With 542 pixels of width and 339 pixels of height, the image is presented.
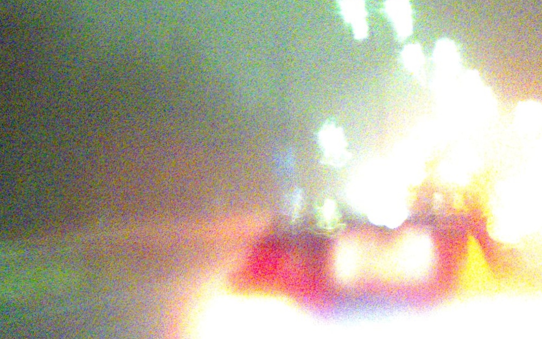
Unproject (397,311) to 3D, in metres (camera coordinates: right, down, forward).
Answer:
(0.55, 0.61, 7.98)

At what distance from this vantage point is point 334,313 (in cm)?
806

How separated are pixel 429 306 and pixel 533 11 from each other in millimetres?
32785

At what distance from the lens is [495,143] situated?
4018 cm

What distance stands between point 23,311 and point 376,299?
18.7m

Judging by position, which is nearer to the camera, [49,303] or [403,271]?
[403,271]

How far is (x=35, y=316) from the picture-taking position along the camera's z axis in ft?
85.9

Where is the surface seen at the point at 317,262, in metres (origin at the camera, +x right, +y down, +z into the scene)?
(0.21, 0.41, 8.29)

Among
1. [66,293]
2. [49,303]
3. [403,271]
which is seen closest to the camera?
[403,271]

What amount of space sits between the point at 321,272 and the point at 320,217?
0.79ft

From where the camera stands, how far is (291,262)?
27.5 feet

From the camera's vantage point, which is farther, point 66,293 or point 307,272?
point 66,293

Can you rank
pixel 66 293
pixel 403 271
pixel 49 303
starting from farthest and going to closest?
pixel 66 293 > pixel 49 303 > pixel 403 271

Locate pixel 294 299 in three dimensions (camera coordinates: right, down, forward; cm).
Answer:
(10, 56, 805)

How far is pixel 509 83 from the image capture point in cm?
4033

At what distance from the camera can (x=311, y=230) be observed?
8.67m

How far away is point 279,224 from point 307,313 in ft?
1.34

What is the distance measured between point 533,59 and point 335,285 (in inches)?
1289

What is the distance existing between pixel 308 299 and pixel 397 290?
396 millimetres

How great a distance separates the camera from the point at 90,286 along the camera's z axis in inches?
1245

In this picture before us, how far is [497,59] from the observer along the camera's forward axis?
40345 mm

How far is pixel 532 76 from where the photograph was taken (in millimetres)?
40308

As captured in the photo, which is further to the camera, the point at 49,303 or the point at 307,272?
the point at 49,303
